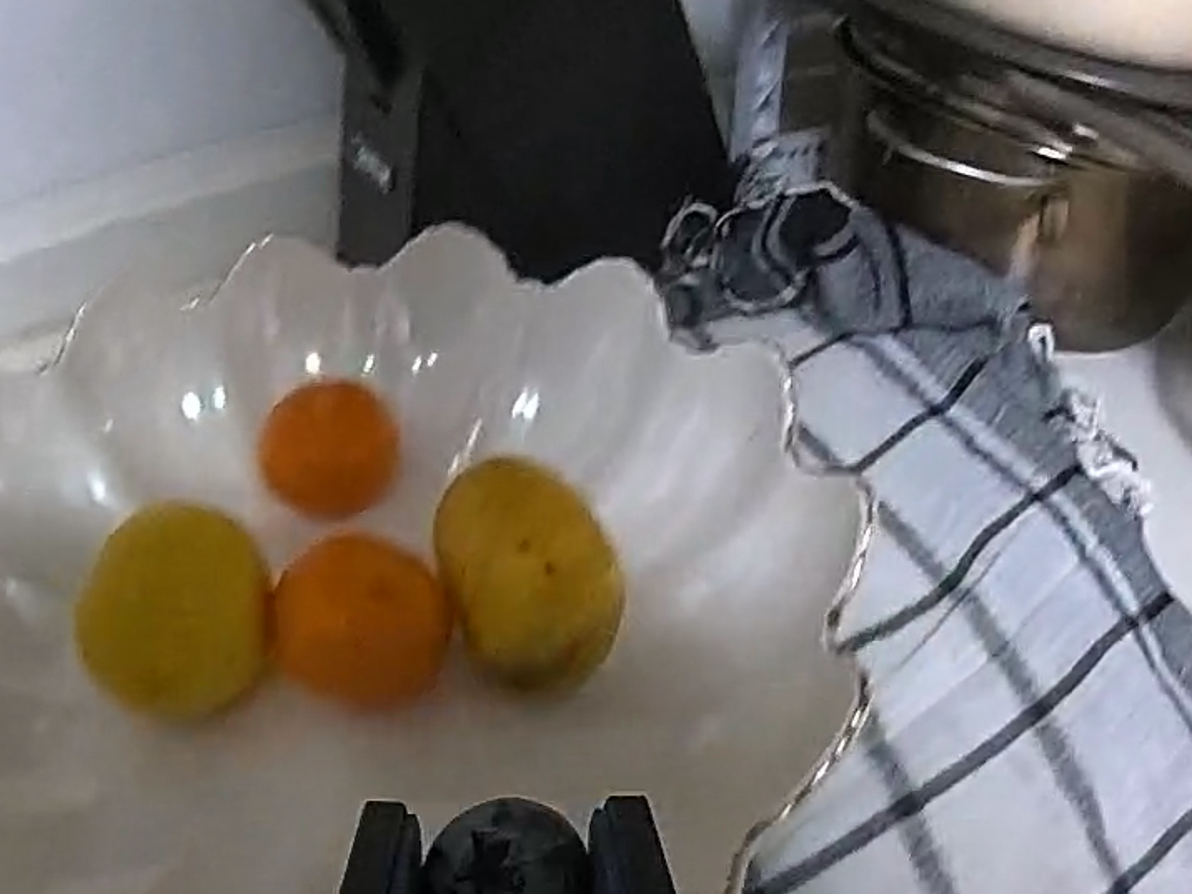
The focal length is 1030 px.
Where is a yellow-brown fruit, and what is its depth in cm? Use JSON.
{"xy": [530, 570], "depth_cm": 27.4}
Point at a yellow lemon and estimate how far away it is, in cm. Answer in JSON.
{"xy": [172, 608], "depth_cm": 25.6}
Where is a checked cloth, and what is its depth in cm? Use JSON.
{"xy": [1154, 833], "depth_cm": 24.3}
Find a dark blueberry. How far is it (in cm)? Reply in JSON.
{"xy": [505, 886], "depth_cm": 11.6}
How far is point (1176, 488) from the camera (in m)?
0.348
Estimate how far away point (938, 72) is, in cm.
36.1
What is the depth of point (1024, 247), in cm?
37.1
